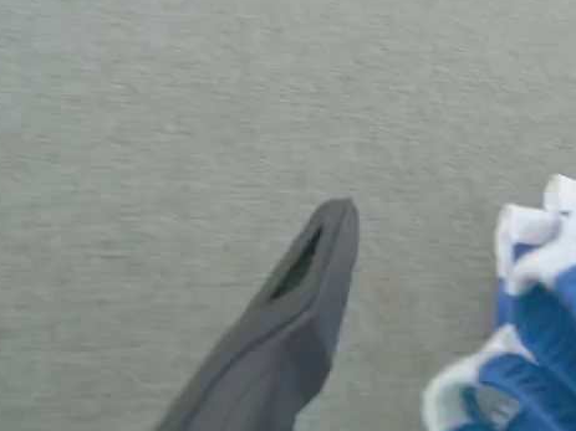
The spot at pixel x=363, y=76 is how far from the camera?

about 0.251 metres

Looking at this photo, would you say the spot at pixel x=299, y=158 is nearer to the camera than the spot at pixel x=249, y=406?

nope

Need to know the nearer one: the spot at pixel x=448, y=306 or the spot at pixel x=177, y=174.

the spot at pixel x=448, y=306

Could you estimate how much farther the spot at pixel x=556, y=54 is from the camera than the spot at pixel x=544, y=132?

about 0.037 metres

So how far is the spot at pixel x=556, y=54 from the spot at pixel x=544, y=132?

about 0.063 metres

